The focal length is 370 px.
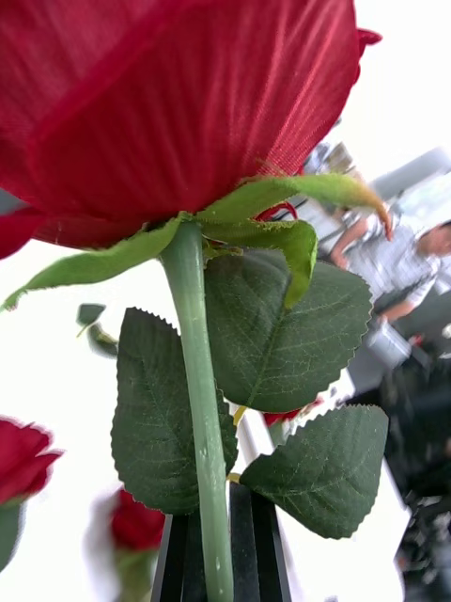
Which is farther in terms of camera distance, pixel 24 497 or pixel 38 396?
pixel 38 396

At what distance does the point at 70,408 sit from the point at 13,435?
12.1 centimetres

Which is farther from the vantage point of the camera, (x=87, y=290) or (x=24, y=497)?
(x=87, y=290)

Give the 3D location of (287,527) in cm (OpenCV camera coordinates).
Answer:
(9.4, 32.8, 53.0)

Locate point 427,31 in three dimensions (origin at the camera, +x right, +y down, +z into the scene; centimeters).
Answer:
(123.0, -163.0, 220.1)

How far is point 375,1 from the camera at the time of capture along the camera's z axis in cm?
195.3

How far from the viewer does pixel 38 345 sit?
39.5cm

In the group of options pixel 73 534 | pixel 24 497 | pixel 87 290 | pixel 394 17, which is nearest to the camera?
pixel 24 497

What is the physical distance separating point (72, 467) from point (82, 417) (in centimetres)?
5.2

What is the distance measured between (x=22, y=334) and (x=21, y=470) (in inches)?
6.25

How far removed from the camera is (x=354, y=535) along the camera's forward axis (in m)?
0.629

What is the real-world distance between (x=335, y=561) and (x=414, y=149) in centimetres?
341.5

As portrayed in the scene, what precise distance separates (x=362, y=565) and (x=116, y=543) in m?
0.382

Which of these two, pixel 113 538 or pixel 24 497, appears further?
pixel 113 538

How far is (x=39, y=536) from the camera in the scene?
12.54 inches

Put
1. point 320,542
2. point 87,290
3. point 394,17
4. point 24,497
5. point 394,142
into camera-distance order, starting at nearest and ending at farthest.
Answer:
point 24,497 < point 87,290 < point 320,542 < point 394,17 < point 394,142

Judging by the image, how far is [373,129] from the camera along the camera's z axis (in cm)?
279.7

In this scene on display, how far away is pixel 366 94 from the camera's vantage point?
248.7 centimetres

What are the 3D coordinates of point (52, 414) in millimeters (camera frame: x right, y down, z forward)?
(-175, 116, 375)

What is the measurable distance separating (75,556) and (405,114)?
3293 millimetres

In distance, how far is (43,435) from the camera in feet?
0.975

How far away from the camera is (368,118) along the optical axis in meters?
2.677

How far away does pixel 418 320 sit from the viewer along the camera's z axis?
196.29 inches
